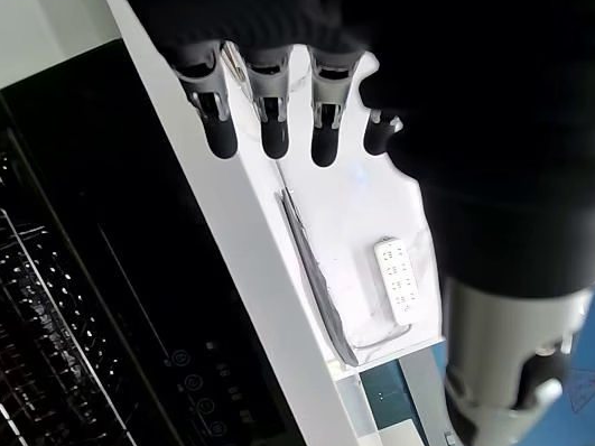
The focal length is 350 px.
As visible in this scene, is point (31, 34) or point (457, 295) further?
point (31, 34)

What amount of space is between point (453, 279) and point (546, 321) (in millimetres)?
17

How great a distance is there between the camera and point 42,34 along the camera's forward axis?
26.7cm

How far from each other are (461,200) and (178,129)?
22.0 centimetres

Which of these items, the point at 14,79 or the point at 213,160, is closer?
the point at 213,160

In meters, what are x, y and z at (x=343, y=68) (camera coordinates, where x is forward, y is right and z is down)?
(0.134, 0.017, -0.059)

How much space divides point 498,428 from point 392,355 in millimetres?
899

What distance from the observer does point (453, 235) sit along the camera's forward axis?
5.6 centimetres

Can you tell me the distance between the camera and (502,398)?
0.225 ft

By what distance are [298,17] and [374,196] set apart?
0.777 metres

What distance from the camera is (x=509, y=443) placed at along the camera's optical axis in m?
0.075

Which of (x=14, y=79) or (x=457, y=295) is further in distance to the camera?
(x=14, y=79)

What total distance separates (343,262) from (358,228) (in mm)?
92

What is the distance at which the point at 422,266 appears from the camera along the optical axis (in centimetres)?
85.8

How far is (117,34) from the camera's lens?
9.55 inches

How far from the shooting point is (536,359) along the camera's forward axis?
0.203ft

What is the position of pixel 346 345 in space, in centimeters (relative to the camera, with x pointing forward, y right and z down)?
(85.6, 11.8, 30.4)

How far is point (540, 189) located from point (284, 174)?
2.510 feet

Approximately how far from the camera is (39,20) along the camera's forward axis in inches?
10.44

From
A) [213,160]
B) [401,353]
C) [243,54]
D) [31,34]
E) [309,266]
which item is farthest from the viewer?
[401,353]

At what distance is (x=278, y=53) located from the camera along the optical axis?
0.358 ft

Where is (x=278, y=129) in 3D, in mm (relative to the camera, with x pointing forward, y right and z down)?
(159, -9, -42)

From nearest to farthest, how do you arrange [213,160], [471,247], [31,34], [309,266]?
[471,247] → [213,160] → [31,34] → [309,266]
